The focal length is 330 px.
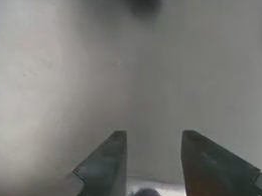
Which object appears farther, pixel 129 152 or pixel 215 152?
pixel 129 152

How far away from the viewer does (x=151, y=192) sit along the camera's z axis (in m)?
0.27

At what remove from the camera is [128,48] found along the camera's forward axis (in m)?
0.28

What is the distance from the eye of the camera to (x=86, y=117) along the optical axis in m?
0.27

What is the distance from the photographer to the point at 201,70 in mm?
291

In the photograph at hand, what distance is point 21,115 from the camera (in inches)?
10.49

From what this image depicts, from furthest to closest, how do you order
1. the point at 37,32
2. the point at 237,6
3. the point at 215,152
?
1. the point at 237,6
2. the point at 37,32
3. the point at 215,152

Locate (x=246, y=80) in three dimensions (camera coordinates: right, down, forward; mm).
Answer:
(104, -16, 296)

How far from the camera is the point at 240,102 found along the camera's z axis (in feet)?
0.96

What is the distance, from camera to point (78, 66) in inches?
10.88

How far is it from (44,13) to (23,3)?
19 millimetres

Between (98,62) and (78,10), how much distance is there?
0.163 feet

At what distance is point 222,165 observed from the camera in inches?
3.12

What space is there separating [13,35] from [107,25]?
8.0cm

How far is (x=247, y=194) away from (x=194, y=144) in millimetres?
29

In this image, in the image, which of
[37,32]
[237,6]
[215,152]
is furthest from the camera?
[237,6]

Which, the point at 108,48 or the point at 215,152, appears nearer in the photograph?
the point at 215,152

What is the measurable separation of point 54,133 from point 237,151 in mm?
158

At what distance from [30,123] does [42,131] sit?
12 millimetres

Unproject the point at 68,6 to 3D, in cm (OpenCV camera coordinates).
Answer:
(-5.5, -8.0, 28.0)

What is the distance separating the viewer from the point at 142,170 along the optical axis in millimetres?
276

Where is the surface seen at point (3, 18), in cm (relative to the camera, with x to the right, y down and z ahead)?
(-10.8, -6.8, 27.1)

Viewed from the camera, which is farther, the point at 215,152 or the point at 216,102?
the point at 216,102
